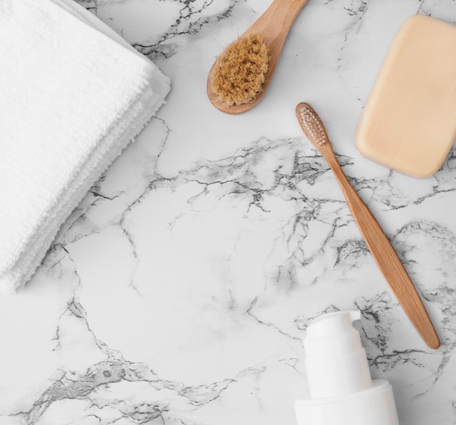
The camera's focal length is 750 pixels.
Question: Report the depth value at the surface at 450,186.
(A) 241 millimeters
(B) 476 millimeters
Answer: B

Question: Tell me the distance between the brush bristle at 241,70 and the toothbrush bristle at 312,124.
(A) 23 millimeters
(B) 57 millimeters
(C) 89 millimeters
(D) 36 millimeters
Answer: B

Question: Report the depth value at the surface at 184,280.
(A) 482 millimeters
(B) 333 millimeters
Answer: A

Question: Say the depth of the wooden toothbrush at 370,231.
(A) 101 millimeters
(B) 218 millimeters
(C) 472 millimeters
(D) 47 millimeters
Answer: C

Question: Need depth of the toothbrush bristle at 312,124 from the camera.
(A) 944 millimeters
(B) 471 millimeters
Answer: B

